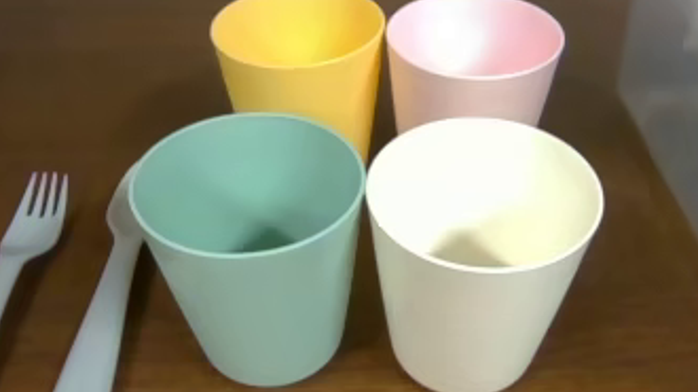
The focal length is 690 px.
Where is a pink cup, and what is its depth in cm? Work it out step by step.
Pixel: (474, 43)
Edge pixels: (389, 64), (560, 54)
Size in the image = √((560 − 389)² + (64 − 54)²) = 171 px
Actual size ≈ 7.4 cm
Distance from the camera = focal length × actual size / size in the image = 690 × 7.4 / 171 = 29.9 cm
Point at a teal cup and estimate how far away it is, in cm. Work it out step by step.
Pixel: (248, 183)
Edge pixels: (222, 372), (256, 114)
Size in the image = √((256 − 222)² + (372 − 114)²) = 260 px
Actual size ≈ 9.8 cm
Distance from the camera = focal length × actual size / size in the image = 690 × 9.8 / 260 = 26.0 cm
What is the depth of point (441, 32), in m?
0.324
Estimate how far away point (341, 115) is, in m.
0.302
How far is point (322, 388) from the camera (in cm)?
27.2
